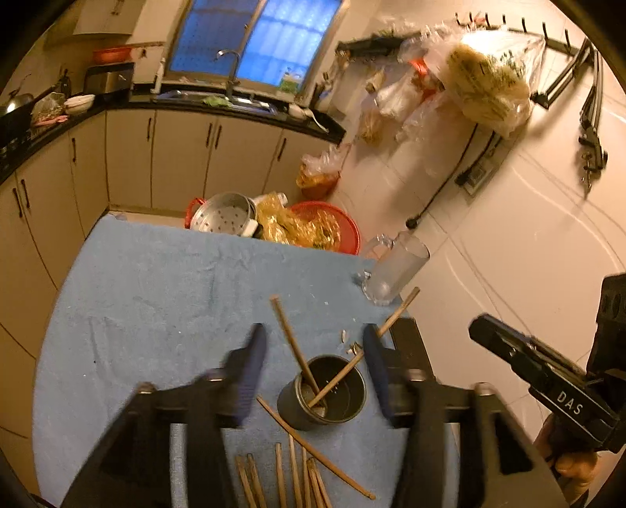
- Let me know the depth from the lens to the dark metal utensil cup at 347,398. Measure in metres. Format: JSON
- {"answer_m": 0.260}
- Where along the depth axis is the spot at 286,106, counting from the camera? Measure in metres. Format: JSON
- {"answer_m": 1.421}
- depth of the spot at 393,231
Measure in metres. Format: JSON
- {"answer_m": 0.784}
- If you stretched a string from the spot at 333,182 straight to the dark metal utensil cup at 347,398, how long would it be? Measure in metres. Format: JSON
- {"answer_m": 1.124}
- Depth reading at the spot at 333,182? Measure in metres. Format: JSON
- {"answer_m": 1.202}
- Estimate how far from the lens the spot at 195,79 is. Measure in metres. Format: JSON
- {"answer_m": 1.200}
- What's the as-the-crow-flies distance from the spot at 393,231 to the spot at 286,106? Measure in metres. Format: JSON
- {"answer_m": 1.289}
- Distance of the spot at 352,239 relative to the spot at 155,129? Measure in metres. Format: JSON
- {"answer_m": 1.200}
